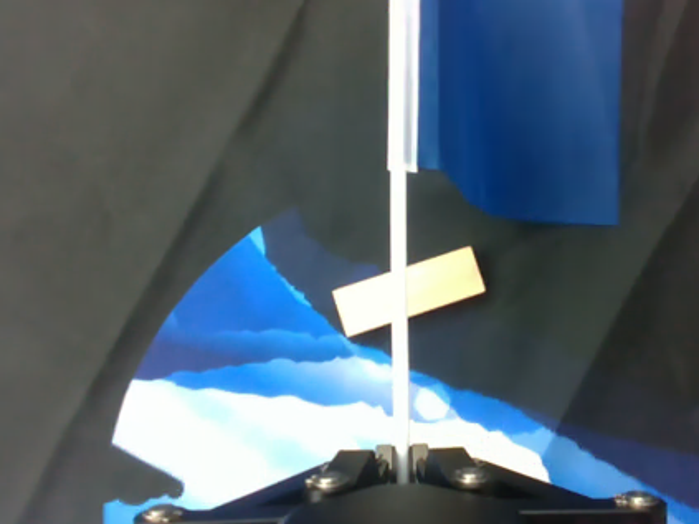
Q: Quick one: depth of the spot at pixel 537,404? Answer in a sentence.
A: The estimated depth of the spot at pixel 537,404 from the camera is 0.383m.
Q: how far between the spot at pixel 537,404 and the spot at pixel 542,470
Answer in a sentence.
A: The actual distance between the spot at pixel 537,404 and the spot at pixel 542,470 is close to 0.034m.
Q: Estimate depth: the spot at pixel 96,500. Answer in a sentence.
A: In camera coordinates, the spot at pixel 96,500 has a depth of 0.394m.
